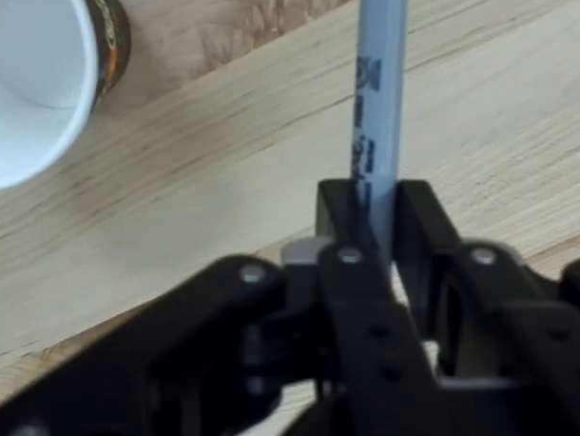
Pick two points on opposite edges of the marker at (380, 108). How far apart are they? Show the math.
Real size ~ 1.1 cm
Edge pixels: (354, 107), (400, 110)
Size in pixels = sqrt((400 - 354)**2 + (110 - 107)**2) = 46 px
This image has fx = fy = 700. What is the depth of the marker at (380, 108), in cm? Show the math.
Depth = focal length * real size / size in pixels = 700 * 1.1 / 46 = 16.7 cm
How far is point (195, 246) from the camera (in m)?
0.335
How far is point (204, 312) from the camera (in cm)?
10.9
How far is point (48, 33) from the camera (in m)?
0.310
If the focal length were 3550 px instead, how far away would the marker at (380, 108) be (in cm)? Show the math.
Depth = focal length * real size / size in pixels = 3550 * 1.1 / 46 = 84.9 cm
